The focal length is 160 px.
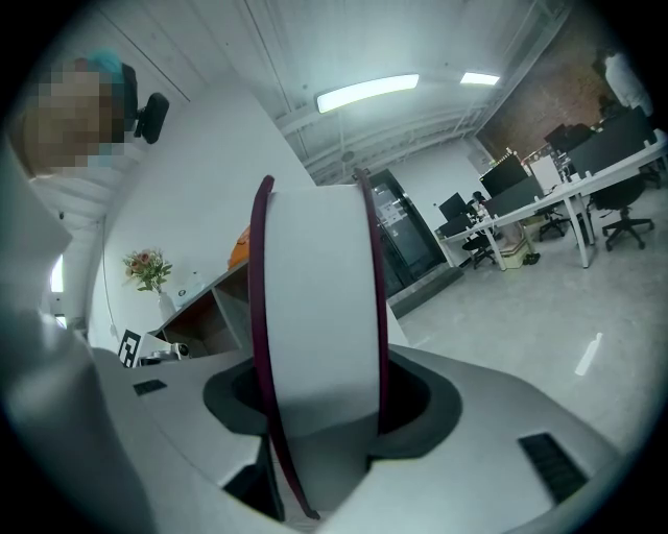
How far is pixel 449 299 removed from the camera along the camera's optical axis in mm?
2238

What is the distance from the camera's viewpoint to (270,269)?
6.3 centimetres

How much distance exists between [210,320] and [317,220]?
624 mm

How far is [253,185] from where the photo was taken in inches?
18.68

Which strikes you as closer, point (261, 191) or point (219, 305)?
point (261, 191)

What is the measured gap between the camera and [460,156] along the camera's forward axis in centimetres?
276.0

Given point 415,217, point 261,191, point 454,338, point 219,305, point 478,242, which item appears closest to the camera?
point 261,191

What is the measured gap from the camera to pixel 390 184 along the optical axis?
10.065 ft

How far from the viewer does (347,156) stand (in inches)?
78.57

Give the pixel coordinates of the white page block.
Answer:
(318, 304)

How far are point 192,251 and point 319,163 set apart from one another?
232.2cm

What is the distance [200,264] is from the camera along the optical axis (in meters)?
0.473

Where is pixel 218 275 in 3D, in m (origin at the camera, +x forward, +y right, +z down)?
(0.459, -0.388, 0.040)

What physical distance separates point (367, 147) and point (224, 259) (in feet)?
9.896

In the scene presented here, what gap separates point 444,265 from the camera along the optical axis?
284.8 centimetres

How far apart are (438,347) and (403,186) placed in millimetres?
3035

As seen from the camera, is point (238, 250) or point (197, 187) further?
point (197, 187)

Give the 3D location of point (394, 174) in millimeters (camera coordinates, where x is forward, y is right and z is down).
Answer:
(3030, 1292, -1940)
